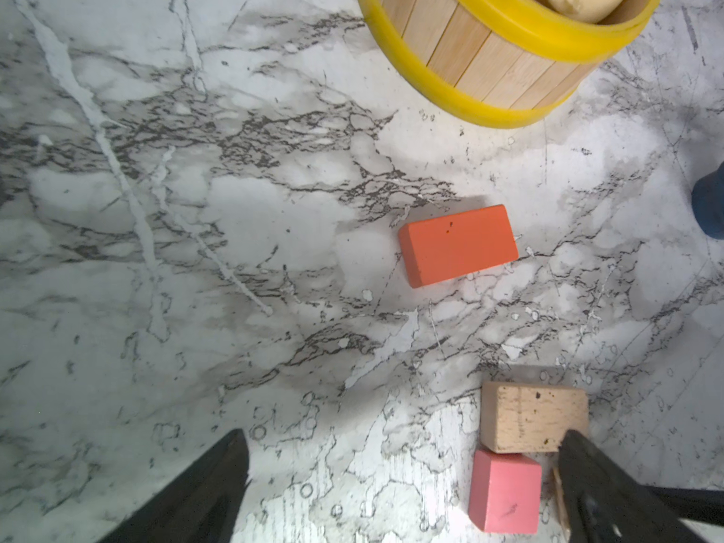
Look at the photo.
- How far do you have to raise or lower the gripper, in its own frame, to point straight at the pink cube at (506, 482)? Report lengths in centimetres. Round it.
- 6 cm down
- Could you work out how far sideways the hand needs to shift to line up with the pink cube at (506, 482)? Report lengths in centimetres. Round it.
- 5 cm right
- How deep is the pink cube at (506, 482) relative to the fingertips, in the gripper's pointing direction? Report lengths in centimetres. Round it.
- 3 cm
